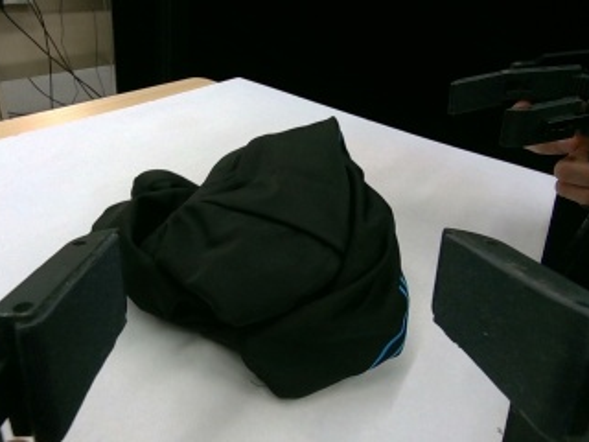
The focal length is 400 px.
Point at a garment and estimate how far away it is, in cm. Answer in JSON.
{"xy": [273, 249], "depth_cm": 20.6}
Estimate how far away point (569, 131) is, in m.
0.234
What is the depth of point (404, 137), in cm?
55.0
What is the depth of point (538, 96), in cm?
29.3
